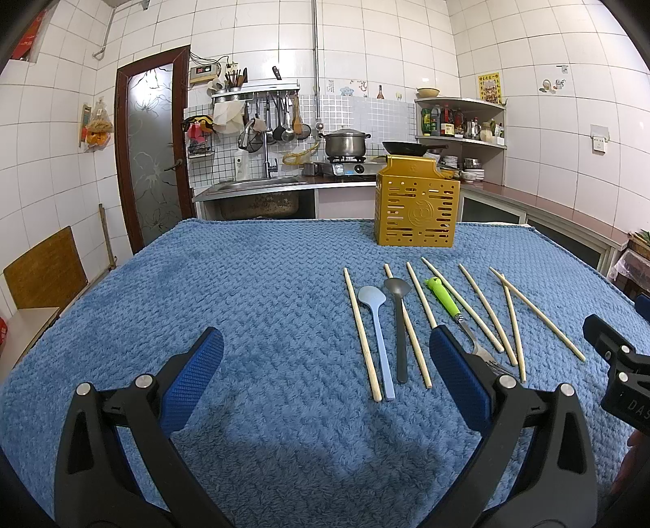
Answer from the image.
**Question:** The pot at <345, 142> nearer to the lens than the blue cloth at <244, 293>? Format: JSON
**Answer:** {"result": false}

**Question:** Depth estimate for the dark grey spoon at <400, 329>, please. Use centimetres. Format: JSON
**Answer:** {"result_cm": 24.1}

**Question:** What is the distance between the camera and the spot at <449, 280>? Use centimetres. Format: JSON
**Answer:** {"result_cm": 33.2}

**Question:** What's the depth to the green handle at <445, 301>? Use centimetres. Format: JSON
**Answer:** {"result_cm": 27.5}

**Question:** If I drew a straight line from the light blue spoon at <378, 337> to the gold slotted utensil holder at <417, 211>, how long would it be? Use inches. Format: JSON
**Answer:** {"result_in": 10.8}

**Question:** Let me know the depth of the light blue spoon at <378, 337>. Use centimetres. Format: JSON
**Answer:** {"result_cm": 23.3}

